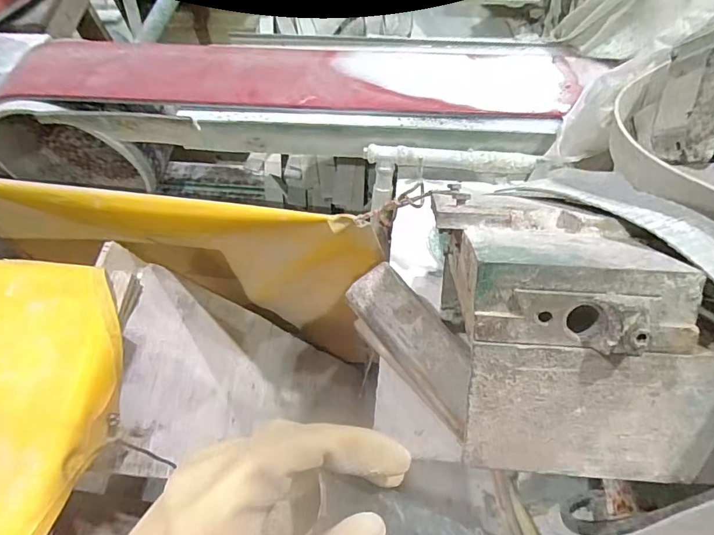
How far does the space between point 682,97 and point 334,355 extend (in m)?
0.90

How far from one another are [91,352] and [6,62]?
77.0 centimetres

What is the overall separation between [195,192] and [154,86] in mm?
294

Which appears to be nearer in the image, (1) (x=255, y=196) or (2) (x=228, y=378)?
(2) (x=228, y=378)

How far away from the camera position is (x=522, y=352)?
0.832 feet

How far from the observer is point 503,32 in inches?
34.10

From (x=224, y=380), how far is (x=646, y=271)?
0.76m

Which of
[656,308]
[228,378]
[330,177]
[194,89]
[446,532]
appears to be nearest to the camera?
[656,308]

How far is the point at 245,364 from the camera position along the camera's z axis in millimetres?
901

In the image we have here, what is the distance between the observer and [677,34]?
50.9cm

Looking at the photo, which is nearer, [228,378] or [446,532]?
[446,532]

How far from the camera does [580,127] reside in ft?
1.90

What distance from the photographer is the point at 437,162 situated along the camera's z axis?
2.182 feet

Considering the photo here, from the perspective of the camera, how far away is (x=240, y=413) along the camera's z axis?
2.869ft

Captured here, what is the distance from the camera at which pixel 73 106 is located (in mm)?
801

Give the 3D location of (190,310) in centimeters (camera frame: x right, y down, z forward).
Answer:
(-28.7, 7.4, 82.2)

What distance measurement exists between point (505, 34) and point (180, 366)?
0.84m

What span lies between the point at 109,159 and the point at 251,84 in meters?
0.42

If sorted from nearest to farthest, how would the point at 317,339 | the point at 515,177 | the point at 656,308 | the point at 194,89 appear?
1. the point at 656,308
2. the point at 515,177
3. the point at 194,89
4. the point at 317,339

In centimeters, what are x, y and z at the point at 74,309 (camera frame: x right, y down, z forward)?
(-32.7, 4.8, 55.9)

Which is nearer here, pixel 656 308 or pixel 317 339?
pixel 656 308

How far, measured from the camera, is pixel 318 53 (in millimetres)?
772

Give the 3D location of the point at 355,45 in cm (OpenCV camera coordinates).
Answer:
(0.0, -37.4, 77.9)
